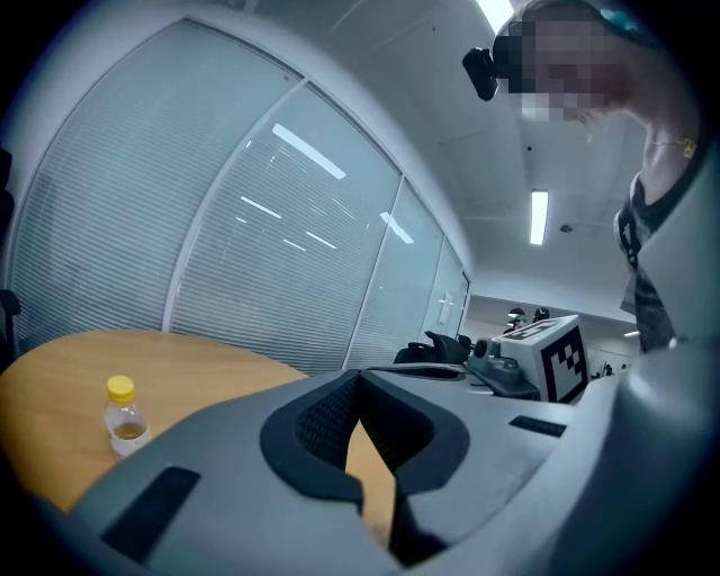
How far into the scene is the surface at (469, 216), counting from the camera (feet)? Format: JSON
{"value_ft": 9.1}

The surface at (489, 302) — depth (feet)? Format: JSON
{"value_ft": 11.1}

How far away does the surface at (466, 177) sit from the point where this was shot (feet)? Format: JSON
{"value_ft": 7.2}

